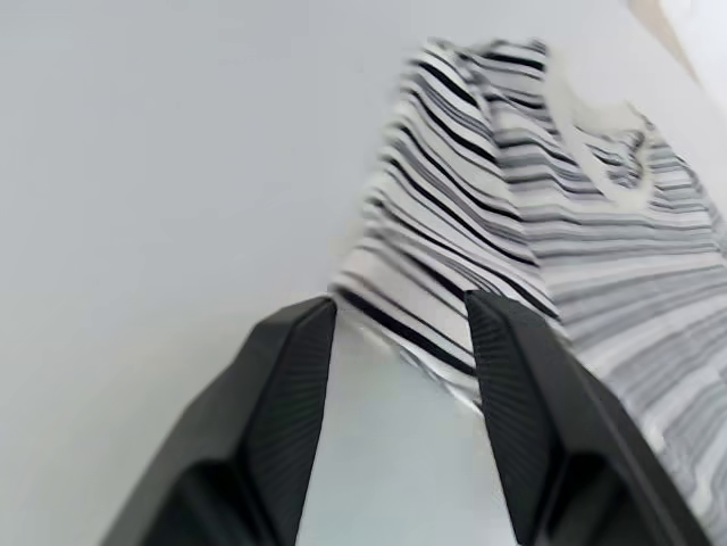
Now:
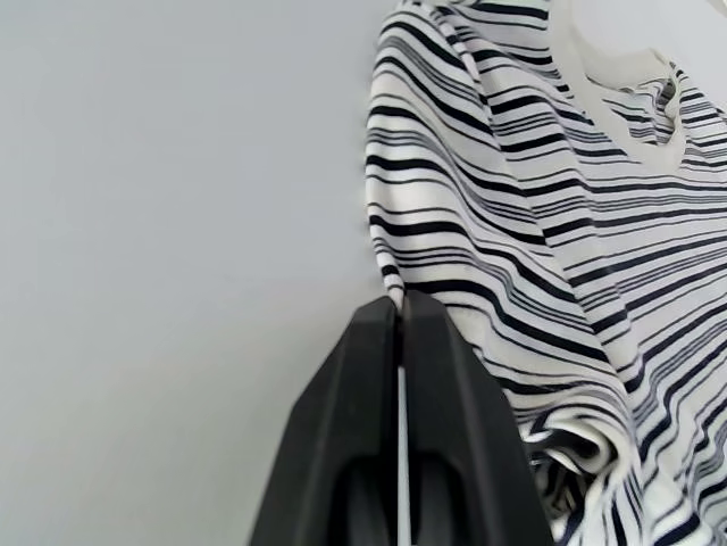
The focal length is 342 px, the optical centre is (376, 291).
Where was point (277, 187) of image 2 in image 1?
[343, 188]
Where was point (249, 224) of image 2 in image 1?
[320, 217]
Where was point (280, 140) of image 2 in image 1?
[346, 148]
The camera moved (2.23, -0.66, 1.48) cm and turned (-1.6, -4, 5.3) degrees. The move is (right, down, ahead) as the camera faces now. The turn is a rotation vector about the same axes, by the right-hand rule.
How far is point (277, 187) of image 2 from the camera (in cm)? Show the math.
In image 1: (343, 188)
Lens distortion: small
With the camera's turn undone = (343, 188) rotated by (1.6, 4, -5.3) degrees = (357, 180)
Shift in x = 357 - 277 = 80 px
Pixels from centre = 357 - 376 = -19 px
Depth = (focal length · move right - pixels from centre · move ahead) / shift = (342 · 2.23 - (-19) · 1.48) / 80 = (762.66 - (-28.12)) / 80 = 790.78 / 80 = 9.9 cm
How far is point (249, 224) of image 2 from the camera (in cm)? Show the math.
In image 1: (320, 217)
Lens distortion: small
With the camera's turn undone = (320, 217) rotated by (1.6, 4, -5.3) degrees = (337, 212)
Shift in x = 337 - 249 = 88 px
Pixels from centre = 337 - 376 = -39 px
Depth = (focal length · move right - pixels from centre · move ahead) / shift = (342 · 2.23 - (-39) · 1.48) / 88 = (762.66 - (-57.72)) / 88 = 820.38 / 88 = 9.3 cm
